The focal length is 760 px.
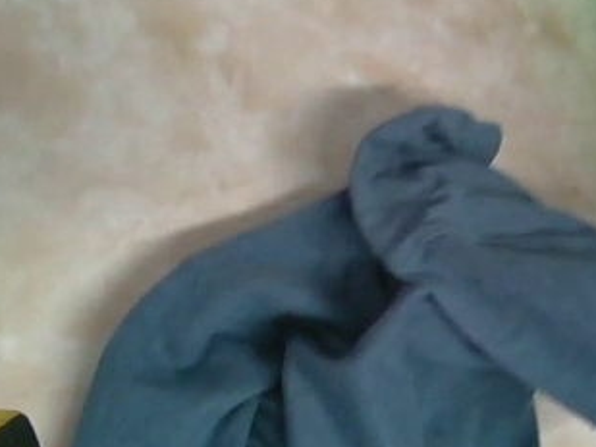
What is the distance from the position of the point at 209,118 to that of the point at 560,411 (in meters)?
0.249

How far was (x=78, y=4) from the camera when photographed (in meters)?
0.413

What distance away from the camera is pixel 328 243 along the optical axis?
37.5 centimetres

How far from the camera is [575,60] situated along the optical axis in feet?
1.741

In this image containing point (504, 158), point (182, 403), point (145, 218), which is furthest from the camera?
point (504, 158)

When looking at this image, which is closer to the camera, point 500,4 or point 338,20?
point 338,20

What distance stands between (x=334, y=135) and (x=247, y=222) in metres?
0.078

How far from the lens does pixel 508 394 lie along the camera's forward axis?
0.364m

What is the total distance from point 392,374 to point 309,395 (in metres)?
0.035

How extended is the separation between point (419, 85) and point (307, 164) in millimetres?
102

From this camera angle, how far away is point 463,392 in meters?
0.351

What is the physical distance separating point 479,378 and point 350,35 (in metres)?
0.227

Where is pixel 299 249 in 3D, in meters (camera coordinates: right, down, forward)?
(0.002, 0.012, 0.370)

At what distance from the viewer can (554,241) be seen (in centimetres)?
35.6

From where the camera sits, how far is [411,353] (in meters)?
0.325

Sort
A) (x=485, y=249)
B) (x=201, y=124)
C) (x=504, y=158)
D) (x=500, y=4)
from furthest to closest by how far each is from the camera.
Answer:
1. (x=500, y=4)
2. (x=504, y=158)
3. (x=201, y=124)
4. (x=485, y=249)

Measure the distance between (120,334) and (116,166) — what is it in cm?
9.5

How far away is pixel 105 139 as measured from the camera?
38.8 cm

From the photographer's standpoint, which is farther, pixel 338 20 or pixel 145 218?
pixel 338 20

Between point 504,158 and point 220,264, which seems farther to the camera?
point 504,158

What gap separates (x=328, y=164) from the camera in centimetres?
42.4

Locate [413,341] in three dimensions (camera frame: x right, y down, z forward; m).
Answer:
(0.050, 0.051, 0.327)

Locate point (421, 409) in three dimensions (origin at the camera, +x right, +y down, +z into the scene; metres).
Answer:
(0.054, 0.081, 0.330)
